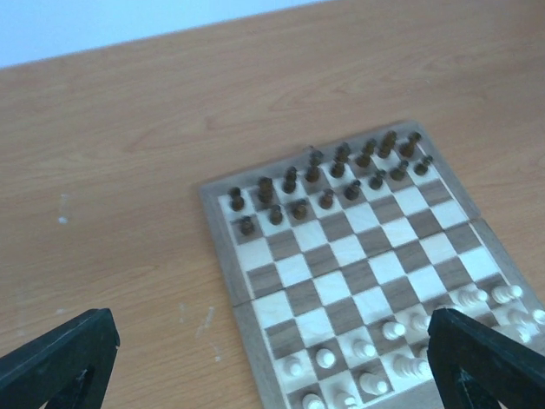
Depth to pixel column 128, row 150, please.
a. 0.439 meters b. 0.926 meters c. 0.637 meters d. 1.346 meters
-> a
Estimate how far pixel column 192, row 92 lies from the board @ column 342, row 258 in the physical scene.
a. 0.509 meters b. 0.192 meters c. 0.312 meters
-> c
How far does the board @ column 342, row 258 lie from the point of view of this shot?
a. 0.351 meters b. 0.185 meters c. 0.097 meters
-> a
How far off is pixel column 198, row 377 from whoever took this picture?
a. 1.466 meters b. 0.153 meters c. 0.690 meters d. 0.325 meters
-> d
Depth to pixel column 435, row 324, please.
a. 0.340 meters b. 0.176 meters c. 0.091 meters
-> c
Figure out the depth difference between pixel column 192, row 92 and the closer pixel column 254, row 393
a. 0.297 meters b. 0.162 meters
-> b
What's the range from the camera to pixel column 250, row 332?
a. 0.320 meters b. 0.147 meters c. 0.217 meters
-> a
